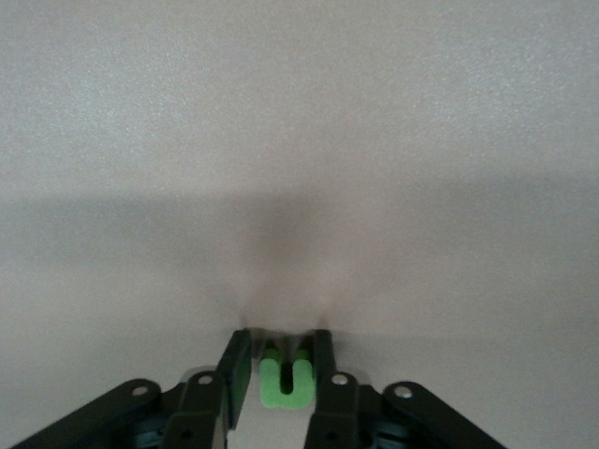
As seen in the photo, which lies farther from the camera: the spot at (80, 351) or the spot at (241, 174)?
The spot at (80, 351) is deeper.

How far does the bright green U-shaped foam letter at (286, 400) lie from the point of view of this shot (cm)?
The depth is 14.5cm.

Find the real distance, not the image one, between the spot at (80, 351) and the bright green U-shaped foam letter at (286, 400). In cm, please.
Straight line: 10.1cm.

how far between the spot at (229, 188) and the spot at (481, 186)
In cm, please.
Around 9.9cm, point to point.

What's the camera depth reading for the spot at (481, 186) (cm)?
It's 13.9cm away.

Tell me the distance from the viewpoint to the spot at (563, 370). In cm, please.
Somewhere near 15.0cm.

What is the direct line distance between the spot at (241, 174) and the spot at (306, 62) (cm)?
Close to 4.9cm.

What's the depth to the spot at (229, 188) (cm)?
Around 14.7cm.

